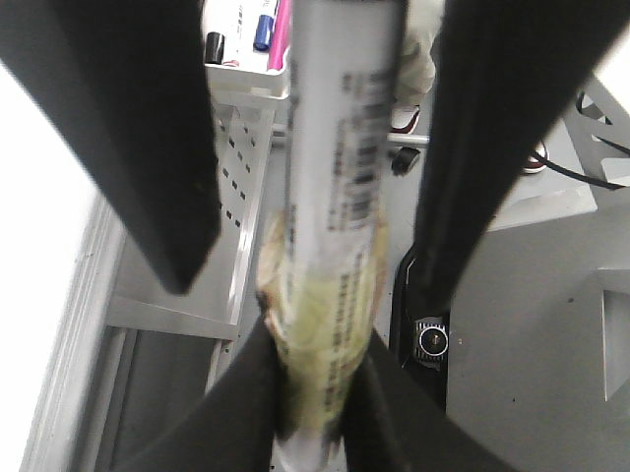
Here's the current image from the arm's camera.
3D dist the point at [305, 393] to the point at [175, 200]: 4.5 centimetres
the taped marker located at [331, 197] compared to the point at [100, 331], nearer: the taped marker located at [331, 197]
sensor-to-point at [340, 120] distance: 6.4 centimetres
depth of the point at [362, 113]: 6.4 centimetres
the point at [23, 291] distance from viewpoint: 21.7 centimetres
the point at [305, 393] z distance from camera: 9.4 centimetres
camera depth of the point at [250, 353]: 9.3 centimetres
